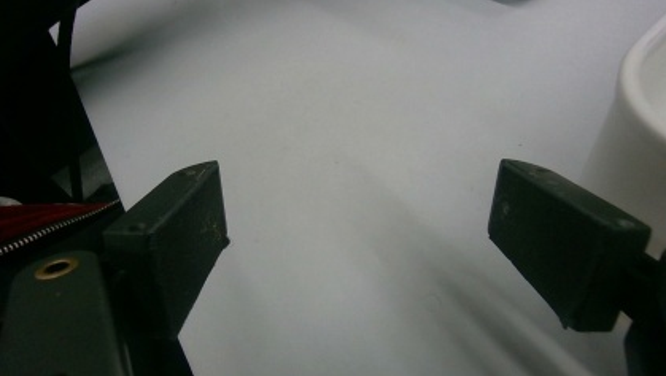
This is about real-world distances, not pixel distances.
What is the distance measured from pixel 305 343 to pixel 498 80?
0.171 metres

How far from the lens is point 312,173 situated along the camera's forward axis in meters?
0.196

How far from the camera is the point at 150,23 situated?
37.3cm

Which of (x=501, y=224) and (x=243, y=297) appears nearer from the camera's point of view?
(x=501, y=224)

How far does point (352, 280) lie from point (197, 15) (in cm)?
32.7

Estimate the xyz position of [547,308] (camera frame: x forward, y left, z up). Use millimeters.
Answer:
(128, -80, -45)

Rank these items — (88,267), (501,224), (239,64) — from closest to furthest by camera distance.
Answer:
(88,267) → (501,224) → (239,64)

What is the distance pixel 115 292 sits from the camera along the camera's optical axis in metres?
0.064

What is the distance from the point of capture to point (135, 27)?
1.241 feet

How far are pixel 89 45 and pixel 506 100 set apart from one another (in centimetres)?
43.6

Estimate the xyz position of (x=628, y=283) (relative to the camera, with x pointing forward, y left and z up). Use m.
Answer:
(0.065, -0.056, -0.018)

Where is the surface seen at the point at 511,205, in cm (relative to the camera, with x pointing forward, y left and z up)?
(9.3, -4.8, -0.5)

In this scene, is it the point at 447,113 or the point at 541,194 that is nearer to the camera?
the point at 541,194

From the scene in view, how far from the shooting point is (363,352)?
0.138 m

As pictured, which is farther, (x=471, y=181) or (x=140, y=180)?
(x=140, y=180)

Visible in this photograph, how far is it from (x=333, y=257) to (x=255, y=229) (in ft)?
0.159

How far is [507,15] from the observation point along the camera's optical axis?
0.221m

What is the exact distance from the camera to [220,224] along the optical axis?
99 mm

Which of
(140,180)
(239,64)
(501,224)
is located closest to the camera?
(501,224)

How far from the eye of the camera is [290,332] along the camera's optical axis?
15.1 centimetres

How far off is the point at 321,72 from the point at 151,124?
140 mm

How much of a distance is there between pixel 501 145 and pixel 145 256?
0.534 feet

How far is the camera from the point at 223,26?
321 mm
